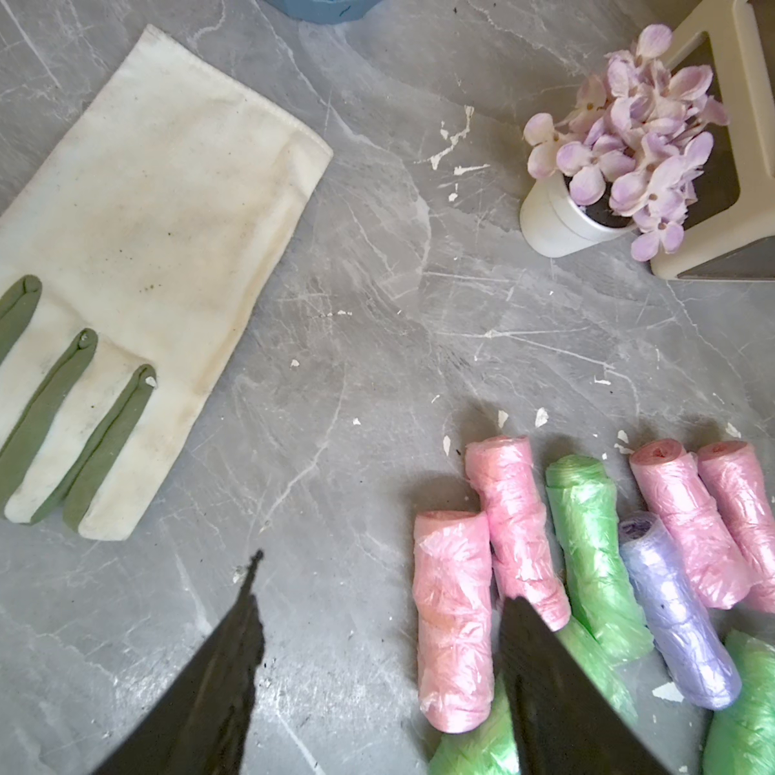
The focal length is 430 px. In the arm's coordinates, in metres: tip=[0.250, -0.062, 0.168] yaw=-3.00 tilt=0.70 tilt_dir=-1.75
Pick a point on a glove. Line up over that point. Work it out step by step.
Glove: pixel (59, 356)
Spot straight below the gripper: (306, 525)
Offset right in the picture ~ -0.127 m
Offset up in the picture ~ 0.084 m
Picture right, in the arm's axes = (cos(yaw), sin(yaw)) = (cos(-3.00), sin(-3.00)) = (-0.990, -0.141)
Picture up, in the arm's axes = (-sin(yaw), cos(yaw)) = (0.141, -0.990)
Move = offset right * picture right + offset up * picture up = -0.127 * (-0.990, -0.141) + 0.084 * (0.141, -0.990) = (0.138, -0.065) m
Target = tip + move = (0.250, -0.062) + (0.138, -0.065) = (0.388, -0.127) m
Length of the move = sqrt(0.138**2 + (-0.065)**2) = 0.153 m
Lined up before the move (within 0.02 m)? 0.153 >= 0.02, so no
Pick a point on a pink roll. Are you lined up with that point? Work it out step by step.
Pink roll: pixel (498, 466)
Spot straight below the gripper: (306, 525)
Offset right in the picture ~ 0.104 m
Offset up in the picture ~ 0.031 m
Picture right, in the arm's axes = (cos(yaw), sin(yaw)) = (cos(-3.00), sin(-3.00)) = (-0.990, -0.141)
Picture up, in the arm's axes = (-sin(yaw), cos(yaw)) = (0.141, -0.990)
Move = offset right * picture right + offset up * picture up = 0.104 * (-0.990, -0.141) + 0.031 * (0.141, -0.990) = (-0.099, -0.045) m
Target = tip + move = (0.250, -0.062) + (-0.099, -0.045) = (0.151, -0.107) m
Length of the move = sqrt((-0.099)**2 + (-0.045)**2) = 0.109 m
Lined up (within 0.02 m)? 0.109 >= 0.02, so no
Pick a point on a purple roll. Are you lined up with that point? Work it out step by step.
Purple roll: pixel (688, 644)
Spot straight below the gripper: (306, 525)
Offset right in the picture ~ 0.229 m
Offset up in the picture ~ -0.070 m
Picture right, in the arm's axes = (cos(yaw), sin(yaw)) = (cos(-3.00), sin(-3.00)) = (-0.990, -0.141)
Picture up, in the arm's axes = (-sin(yaw), cos(yaw)) = (0.141, -0.990)
Move = offset right * picture right + offset up * picture up = 0.229 * (-0.990, -0.141) + (-0.070) * (0.141, -0.990) = (-0.237, 0.037) m
Target = tip + move = (0.250, -0.062) + (-0.237, 0.037) = (0.013, -0.025) m
Length of the move = sqrt((-0.237)**2 + 0.037**2) = 0.240 m
Lined up (within 0.02 m)? 0.240 >= 0.02, so no
